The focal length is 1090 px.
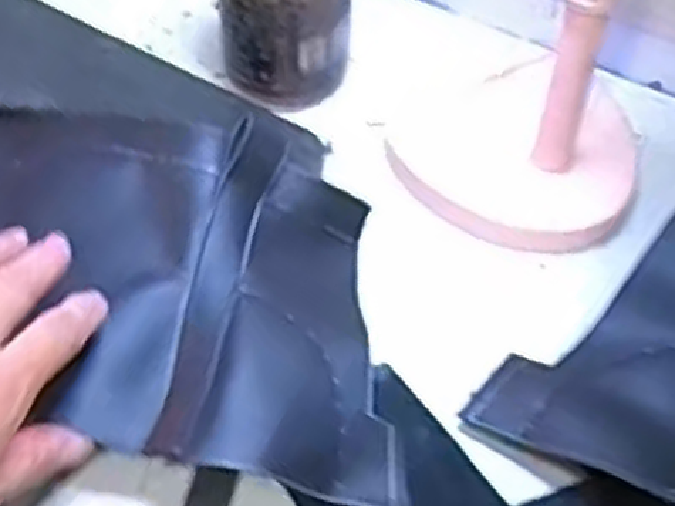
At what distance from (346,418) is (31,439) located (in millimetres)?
126

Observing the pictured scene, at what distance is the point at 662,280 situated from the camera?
48.0 cm

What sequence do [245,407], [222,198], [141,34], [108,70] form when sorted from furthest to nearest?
[141,34], [108,70], [222,198], [245,407]

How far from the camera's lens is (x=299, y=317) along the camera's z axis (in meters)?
0.464

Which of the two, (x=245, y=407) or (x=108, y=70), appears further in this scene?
(x=108, y=70)

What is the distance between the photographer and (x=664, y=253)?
48.4 centimetres

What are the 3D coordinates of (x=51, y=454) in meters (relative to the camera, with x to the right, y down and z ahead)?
(-0.107, 0.075, 0.395)

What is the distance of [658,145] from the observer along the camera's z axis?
556 mm

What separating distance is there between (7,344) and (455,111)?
10.81 inches

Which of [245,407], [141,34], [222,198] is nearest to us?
[245,407]

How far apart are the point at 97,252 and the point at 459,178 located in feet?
0.590

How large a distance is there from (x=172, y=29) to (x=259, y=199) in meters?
0.172

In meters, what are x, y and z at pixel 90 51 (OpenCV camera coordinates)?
(-0.129, -0.105, 0.564)

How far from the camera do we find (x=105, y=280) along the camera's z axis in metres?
0.465

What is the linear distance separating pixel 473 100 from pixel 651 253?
130 millimetres

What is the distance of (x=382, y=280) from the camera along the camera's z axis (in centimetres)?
50.2

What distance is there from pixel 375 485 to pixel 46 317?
14.4 centimetres

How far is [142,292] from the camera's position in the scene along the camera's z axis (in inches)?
18.17

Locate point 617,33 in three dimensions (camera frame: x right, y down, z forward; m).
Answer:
(0.144, -0.113, 0.593)

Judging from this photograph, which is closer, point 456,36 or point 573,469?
point 573,469

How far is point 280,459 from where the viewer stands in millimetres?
425

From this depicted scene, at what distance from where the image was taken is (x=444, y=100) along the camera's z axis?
0.568 metres

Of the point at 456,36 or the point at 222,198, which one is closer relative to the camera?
the point at 222,198
